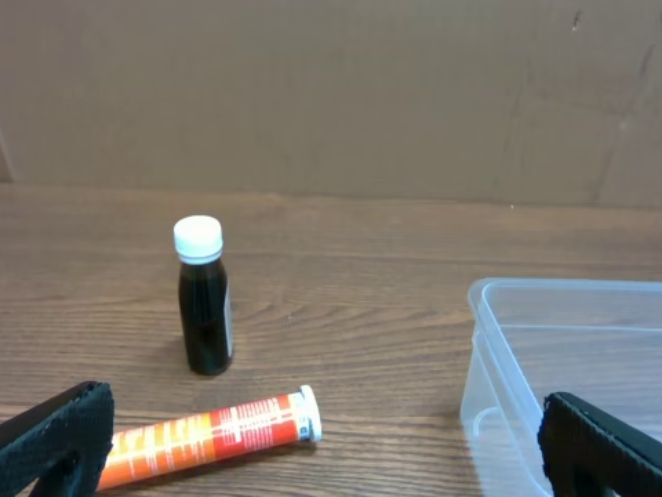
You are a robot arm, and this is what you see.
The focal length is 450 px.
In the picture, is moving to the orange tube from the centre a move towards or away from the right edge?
away from

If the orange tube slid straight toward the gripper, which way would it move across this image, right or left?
right

